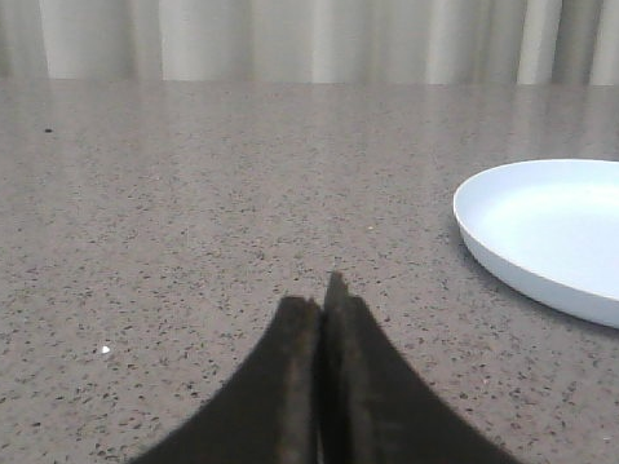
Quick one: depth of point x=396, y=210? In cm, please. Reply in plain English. Somewhere near 39.5 centimeters.
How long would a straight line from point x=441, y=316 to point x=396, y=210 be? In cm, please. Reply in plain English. 12.0 centimeters or so.
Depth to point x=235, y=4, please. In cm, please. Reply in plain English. I'd say 71.0 centimeters.
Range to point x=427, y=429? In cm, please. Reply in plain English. That's 7.7 centimeters.
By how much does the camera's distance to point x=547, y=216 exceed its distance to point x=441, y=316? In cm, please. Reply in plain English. About 10.0 centimeters further away.
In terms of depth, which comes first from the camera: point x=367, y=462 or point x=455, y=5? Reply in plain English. Pretty sure it's point x=367, y=462.
